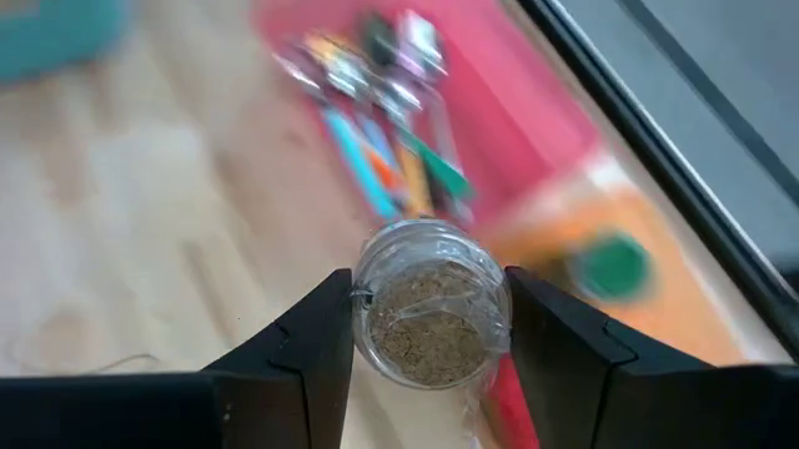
Input: Set the gripper width for the green lid located at (612, 267): how wide is it in cm?
Output: Approx. 4.2 cm.
Input: Which is closer to where the photo was taken from, the green lid located at (612, 267) or the teal bin?
Output: The green lid.
Input: how far away is the jar located at (431, 297) from the camera in this shot
I need it in cm.
Output: Approx. 9.1 cm.
